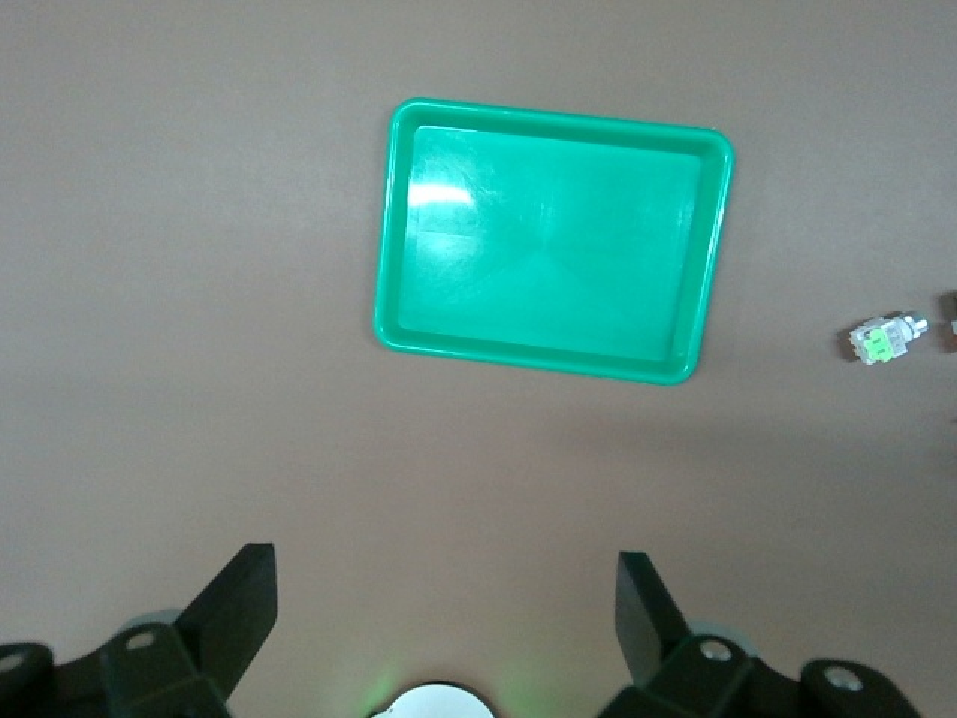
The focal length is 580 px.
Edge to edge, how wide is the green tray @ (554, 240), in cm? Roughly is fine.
34 centimetres, roughly.
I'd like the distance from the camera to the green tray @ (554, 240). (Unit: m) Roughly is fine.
Close to 0.60 metres.
